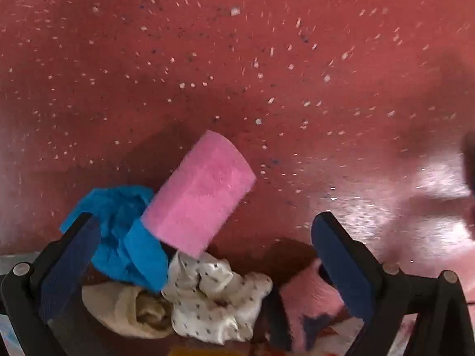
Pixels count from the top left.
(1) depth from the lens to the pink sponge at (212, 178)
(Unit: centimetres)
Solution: 15.1cm
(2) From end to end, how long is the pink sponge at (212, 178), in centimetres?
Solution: 7.2cm
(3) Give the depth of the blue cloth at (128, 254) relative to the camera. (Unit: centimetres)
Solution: 15.1cm
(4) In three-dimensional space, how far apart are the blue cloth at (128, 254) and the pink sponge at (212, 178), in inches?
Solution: 3.0in
